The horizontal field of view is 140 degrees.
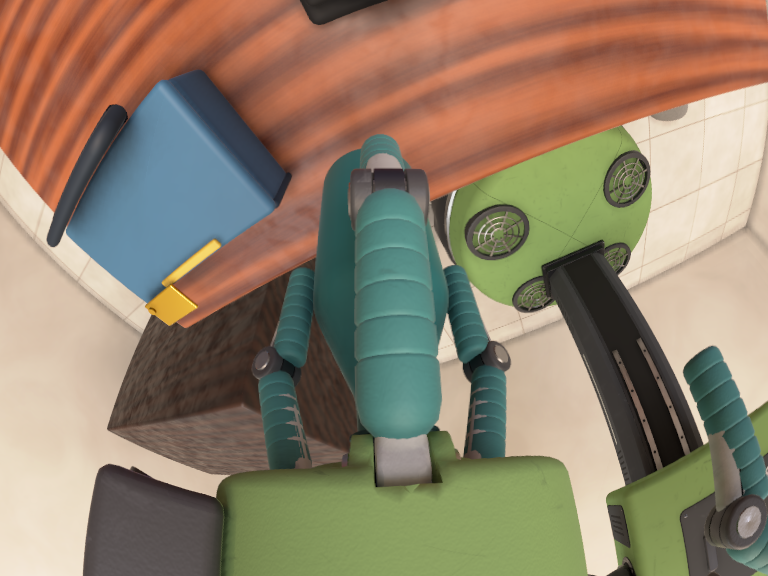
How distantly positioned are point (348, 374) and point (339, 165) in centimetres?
11.7

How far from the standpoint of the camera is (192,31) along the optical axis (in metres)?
0.167

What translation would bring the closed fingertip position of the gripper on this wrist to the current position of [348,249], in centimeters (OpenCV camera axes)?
(-1.2, 0.0, -0.9)

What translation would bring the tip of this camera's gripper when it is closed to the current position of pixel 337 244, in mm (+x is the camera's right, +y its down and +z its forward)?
(-17, -3, -3)

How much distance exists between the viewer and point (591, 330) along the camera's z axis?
0.523m

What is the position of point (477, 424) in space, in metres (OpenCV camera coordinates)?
(0.031, 0.045, 0.094)

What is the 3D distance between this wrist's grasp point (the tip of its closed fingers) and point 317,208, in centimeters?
20.3

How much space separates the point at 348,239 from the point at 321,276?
18mm

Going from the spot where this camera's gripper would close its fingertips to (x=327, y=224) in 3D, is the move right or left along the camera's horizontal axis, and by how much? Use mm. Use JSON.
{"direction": "left", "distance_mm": 24}

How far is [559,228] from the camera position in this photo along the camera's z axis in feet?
1.941

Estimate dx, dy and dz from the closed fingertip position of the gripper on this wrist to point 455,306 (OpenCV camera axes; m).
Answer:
(0.032, 0.022, 0.001)

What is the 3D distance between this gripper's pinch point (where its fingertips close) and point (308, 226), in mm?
216

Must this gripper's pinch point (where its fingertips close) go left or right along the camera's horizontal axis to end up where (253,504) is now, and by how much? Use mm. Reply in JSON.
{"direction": "left", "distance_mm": 17}

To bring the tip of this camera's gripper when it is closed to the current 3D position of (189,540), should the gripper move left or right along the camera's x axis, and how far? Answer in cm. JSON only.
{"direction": "left", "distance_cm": 2.6}

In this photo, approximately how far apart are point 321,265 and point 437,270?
0.048 m

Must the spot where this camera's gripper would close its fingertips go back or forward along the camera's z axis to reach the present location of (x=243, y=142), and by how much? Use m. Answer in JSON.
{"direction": "forward", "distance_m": 0.090}

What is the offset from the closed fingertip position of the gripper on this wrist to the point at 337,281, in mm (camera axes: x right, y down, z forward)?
(-16, 12, -14)

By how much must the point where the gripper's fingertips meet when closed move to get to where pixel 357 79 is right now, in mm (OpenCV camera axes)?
(-20, -157, 90)

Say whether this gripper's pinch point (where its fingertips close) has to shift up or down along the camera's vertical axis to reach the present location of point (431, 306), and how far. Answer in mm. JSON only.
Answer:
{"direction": "down", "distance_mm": 18}

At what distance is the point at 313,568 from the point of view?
27 millimetres
